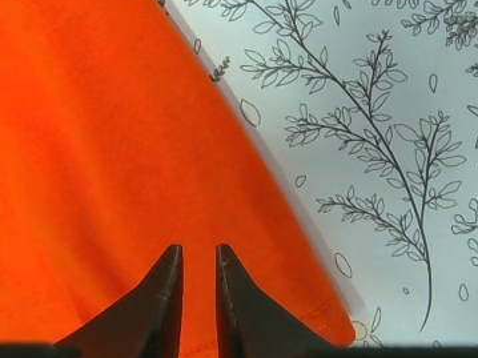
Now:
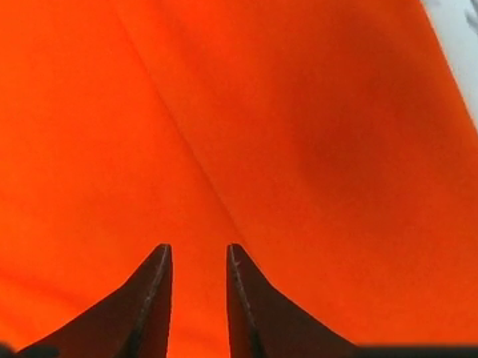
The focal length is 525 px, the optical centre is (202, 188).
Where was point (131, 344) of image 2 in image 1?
on the gripper
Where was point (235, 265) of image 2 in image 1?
on the gripper
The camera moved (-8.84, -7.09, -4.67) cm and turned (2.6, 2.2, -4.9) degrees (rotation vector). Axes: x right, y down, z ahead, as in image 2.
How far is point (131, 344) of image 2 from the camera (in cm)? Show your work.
Same point in image 1: it moves with the camera, so can't triangulate
Estimated depth ≈ 8.0 cm
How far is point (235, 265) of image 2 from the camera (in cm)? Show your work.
Same point in image 1: it moves with the camera, so can't triangulate
Estimated depth ≈ 12.6 cm
